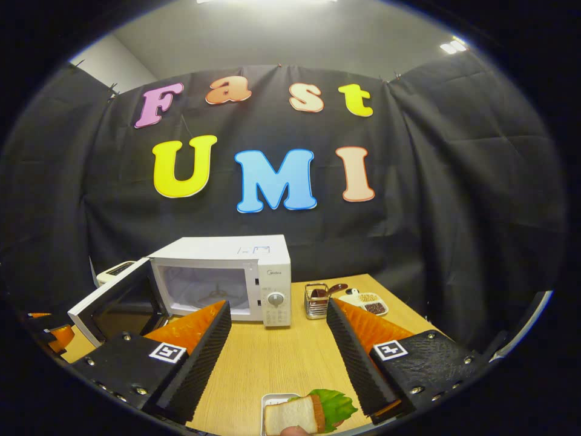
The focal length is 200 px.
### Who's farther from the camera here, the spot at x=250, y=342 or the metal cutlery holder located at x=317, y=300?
The metal cutlery holder located at x=317, y=300

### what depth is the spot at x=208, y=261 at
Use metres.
0.42m

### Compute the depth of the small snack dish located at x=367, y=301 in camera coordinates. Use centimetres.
53cm

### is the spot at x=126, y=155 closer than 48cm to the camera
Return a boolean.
False

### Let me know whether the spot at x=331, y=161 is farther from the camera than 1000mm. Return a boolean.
False

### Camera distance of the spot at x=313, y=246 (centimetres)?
83cm

